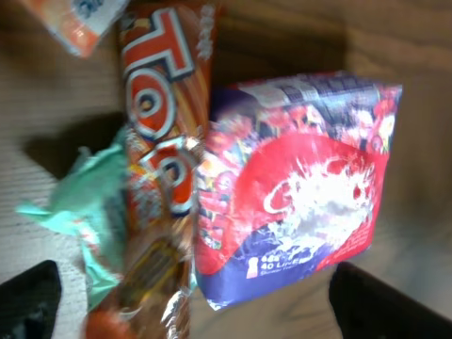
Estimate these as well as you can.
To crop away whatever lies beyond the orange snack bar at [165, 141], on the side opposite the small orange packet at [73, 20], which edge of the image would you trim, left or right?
right
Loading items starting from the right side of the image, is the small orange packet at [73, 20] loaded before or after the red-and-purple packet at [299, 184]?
after
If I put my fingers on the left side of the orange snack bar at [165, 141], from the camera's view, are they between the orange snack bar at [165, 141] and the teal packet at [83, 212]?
yes
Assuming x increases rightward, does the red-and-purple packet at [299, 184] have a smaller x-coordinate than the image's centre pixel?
no
